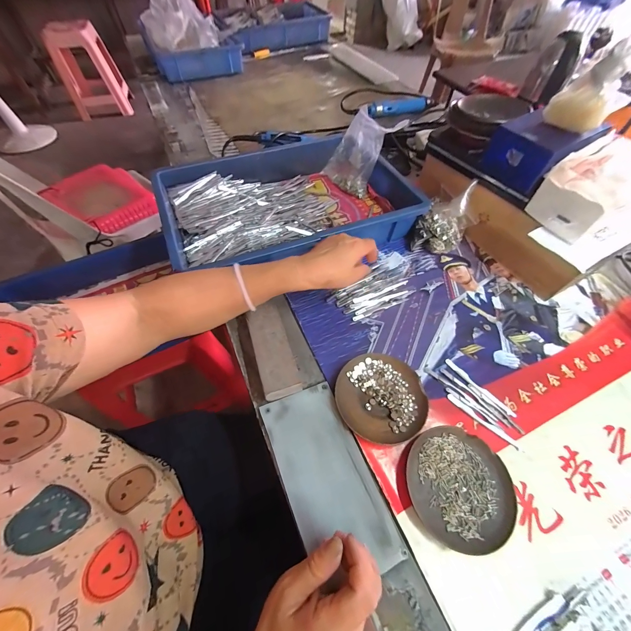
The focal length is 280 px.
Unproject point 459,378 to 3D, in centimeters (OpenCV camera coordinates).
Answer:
(20.1, 8.7, 38.6)

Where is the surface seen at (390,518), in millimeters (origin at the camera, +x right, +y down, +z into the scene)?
(80, 216, 294)

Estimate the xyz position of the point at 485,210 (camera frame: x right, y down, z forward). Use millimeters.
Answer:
(301, -186, 490)

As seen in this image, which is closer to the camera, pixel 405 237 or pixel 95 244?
pixel 405 237

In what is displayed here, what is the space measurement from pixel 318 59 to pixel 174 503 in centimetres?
152.1

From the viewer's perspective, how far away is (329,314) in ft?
1.442

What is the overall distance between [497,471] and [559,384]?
168mm

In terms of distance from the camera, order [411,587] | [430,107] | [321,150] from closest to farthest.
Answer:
1. [411,587]
2. [321,150]
3. [430,107]

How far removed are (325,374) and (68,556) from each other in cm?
28.4

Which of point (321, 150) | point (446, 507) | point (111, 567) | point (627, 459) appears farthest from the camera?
point (321, 150)

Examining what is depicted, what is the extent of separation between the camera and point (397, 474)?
0.316 meters

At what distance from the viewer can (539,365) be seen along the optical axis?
401mm

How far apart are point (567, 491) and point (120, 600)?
1.514 ft

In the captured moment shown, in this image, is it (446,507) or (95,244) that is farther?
(95,244)

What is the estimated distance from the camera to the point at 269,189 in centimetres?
59.0

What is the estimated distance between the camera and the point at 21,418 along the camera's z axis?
19.2 centimetres

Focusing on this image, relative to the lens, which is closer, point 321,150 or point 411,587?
point 411,587

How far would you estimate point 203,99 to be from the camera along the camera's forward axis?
0.910 meters

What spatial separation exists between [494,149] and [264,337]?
45.1 cm

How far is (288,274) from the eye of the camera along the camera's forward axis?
347 millimetres

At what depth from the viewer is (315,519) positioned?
28.3 centimetres

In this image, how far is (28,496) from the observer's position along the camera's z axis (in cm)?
18.5

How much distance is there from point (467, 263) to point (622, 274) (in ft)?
0.895
